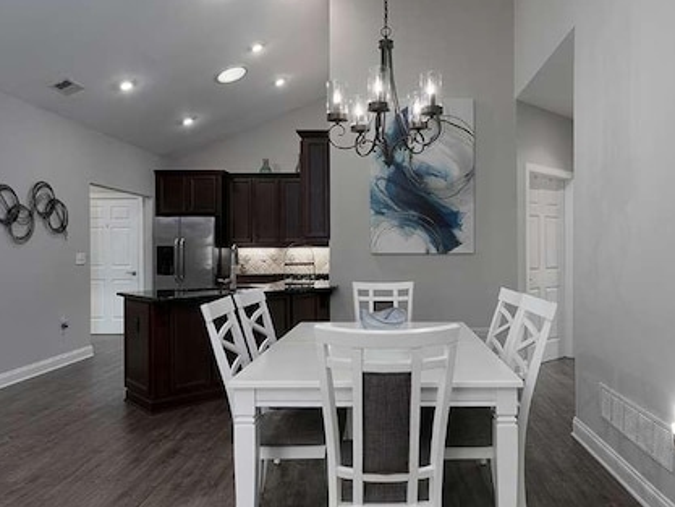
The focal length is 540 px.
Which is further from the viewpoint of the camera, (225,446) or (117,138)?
(117,138)

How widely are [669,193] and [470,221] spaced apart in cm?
266

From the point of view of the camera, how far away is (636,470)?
2615 mm

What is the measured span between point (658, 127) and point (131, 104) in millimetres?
5585

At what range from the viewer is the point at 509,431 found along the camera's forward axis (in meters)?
1.91

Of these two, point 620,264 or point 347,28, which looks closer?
point 620,264

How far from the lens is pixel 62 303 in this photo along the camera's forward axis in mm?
6160

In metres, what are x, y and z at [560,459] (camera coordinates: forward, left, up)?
(3.15, -1.34, -1.23)

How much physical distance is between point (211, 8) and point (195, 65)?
3.35 feet

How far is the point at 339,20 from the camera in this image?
5.18 m

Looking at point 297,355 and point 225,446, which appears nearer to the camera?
point 297,355

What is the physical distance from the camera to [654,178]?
2417 millimetres

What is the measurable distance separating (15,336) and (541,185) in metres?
5.43

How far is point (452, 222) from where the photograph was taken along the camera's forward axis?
4.94 m

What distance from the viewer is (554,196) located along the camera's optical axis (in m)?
5.81

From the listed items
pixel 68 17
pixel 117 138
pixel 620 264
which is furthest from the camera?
pixel 117 138

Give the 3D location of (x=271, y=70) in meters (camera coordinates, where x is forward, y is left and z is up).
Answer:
(6.72, 0.80, 2.25)

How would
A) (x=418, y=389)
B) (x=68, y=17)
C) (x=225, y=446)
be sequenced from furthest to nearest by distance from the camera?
1. (x=68, y=17)
2. (x=225, y=446)
3. (x=418, y=389)

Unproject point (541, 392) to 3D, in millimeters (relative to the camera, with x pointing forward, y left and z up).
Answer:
(4575, -1777, -1209)

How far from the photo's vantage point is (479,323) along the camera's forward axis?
498 centimetres

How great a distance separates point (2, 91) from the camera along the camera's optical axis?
5214 millimetres

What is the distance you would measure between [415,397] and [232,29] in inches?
189

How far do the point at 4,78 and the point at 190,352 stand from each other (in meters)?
2.94
